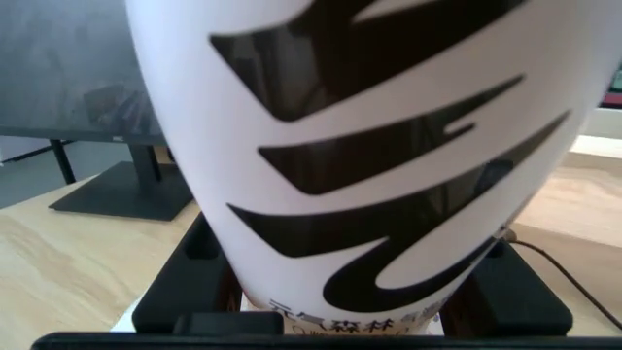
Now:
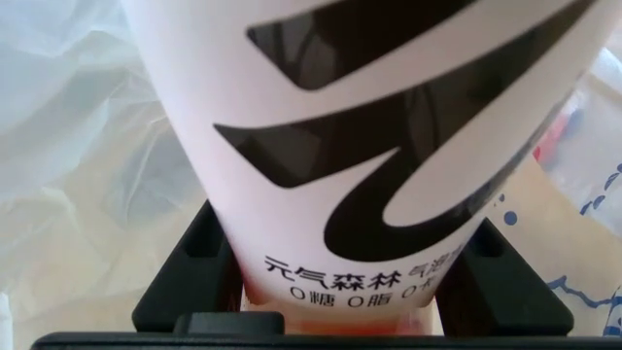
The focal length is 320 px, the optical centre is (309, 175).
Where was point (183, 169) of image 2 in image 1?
hidden
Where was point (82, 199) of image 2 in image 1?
hidden
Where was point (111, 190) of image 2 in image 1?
hidden
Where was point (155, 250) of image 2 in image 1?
hidden
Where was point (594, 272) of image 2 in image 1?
out of view
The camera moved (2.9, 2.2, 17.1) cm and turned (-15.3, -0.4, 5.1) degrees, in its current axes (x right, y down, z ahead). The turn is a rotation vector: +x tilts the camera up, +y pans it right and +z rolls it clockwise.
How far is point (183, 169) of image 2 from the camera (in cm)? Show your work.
In image 1: hidden, so can't triangulate
Depth by eye ≈ 17.6 cm
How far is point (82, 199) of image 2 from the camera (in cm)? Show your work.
In image 1: hidden, so can't triangulate
Depth by eye ≈ 13.6 cm
